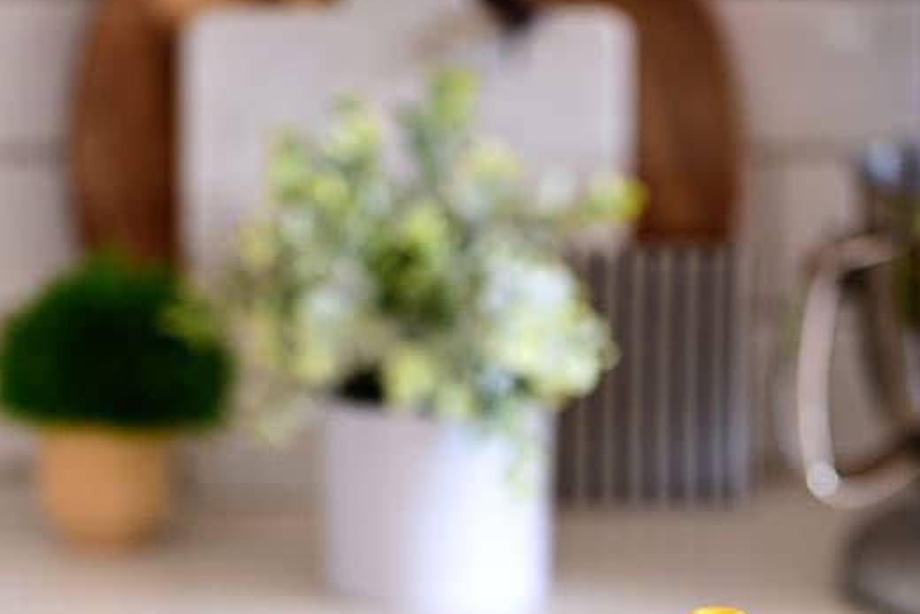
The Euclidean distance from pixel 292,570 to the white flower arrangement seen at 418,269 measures 0.26m.
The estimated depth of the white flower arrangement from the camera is 1.98m.
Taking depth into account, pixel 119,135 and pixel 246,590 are 0.33m apart.
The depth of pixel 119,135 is 2.32m.
